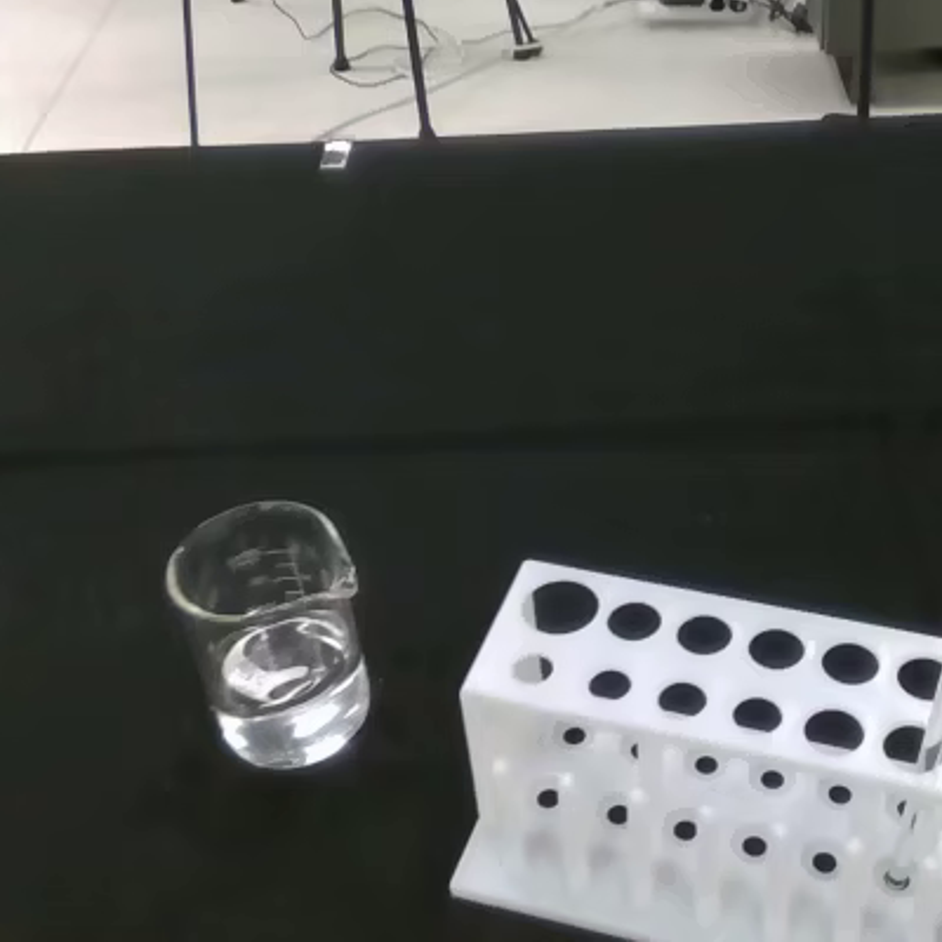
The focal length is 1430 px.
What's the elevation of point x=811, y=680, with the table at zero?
It's 9cm up.
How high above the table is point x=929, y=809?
Its height is 7cm.
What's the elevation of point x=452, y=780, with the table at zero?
Its height is 0cm.
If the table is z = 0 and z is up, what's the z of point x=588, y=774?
It's 3cm up.
